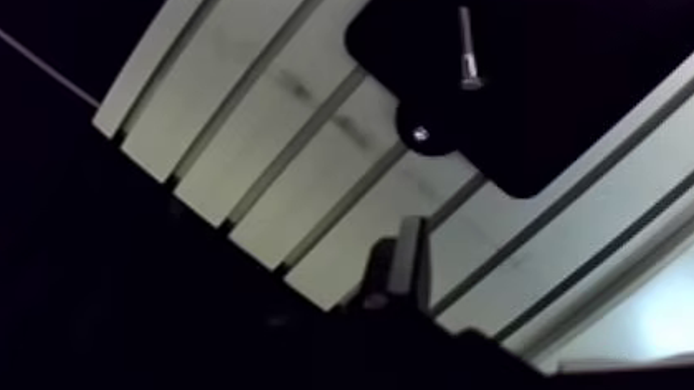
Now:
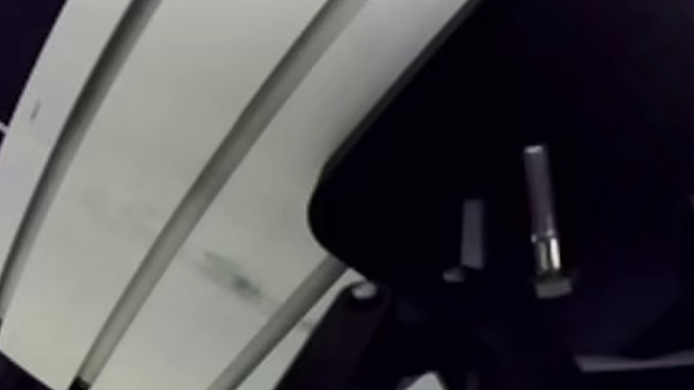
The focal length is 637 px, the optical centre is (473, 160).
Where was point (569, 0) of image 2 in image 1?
out of view
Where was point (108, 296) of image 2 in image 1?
[214, 101]
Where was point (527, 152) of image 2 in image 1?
[460, 10]
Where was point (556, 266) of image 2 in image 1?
[472, 75]
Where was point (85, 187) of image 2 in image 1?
[214, 30]
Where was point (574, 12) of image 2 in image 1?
out of view
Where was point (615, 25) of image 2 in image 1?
out of view
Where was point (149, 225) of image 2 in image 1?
[251, 52]
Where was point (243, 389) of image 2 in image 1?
[289, 167]
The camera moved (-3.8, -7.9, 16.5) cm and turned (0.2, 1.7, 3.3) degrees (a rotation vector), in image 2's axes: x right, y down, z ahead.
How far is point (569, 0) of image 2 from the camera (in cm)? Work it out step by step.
In image 1: out of view, so can't triangulate
Depth: about 17.0 cm
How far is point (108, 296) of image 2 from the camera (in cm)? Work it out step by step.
In image 1: (214, 101)
Lens distortion: too large to triangulate
Depth: about 21.1 cm
